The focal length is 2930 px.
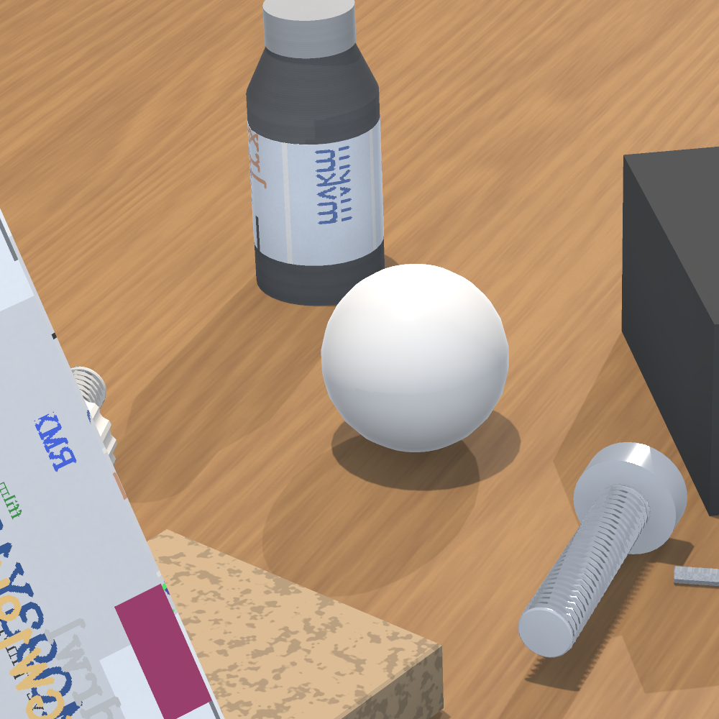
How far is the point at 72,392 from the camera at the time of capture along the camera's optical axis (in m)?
0.465

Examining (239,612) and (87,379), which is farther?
(87,379)

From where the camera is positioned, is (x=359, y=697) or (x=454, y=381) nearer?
(x=359, y=697)

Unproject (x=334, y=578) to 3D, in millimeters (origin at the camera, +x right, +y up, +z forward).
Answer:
(-7, -62, 832)

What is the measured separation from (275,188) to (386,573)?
181mm

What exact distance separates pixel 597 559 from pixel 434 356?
0.306 feet

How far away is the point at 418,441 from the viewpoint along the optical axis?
87.3 cm

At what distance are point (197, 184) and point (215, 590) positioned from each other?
311 millimetres

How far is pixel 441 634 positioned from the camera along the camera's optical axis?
31.67 inches

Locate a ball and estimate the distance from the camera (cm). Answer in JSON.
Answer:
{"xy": [415, 357], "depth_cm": 85.8}

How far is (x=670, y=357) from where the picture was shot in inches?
34.94

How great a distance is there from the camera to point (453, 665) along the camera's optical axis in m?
0.791

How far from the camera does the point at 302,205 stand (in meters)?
0.965

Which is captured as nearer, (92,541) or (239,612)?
(92,541)

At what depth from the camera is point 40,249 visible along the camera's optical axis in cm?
102.8

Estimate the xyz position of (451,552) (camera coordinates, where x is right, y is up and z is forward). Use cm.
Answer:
(2.6, -5.5, 84.2)

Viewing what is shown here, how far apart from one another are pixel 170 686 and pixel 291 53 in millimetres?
499

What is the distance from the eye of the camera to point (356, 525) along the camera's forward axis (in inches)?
33.73
